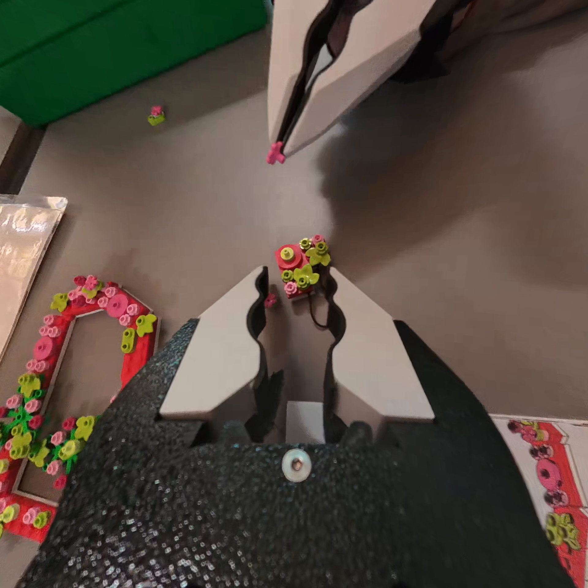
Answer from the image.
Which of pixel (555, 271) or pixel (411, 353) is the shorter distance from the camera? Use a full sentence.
Of pixel (555, 271) and pixel (411, 353), the shallower in depth is pixel (411, 353).

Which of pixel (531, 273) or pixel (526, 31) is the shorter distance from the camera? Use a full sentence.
Of pixel (531, 273) and pixel (526, 31), the shallower in depth is pixel (531, 273).

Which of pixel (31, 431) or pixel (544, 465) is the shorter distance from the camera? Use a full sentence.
Of pixel (31, 431) and pixel (544, 465), the shallower in depth is pixel (544, 465).

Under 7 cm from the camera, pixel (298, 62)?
no

